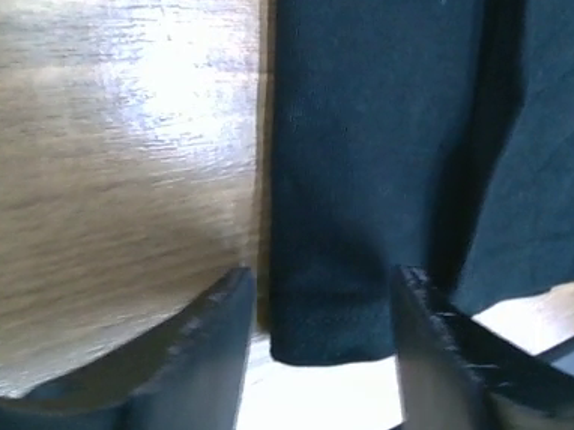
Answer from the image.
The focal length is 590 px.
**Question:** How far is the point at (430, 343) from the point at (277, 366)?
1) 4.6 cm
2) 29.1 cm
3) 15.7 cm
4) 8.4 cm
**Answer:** 4)

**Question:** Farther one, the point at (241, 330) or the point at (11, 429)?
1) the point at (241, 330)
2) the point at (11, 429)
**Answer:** 1)

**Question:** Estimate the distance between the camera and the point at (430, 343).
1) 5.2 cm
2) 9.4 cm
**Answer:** 2)

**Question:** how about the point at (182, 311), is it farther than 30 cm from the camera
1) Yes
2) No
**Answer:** 2)

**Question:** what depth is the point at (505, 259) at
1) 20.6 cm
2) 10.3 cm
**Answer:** 1)

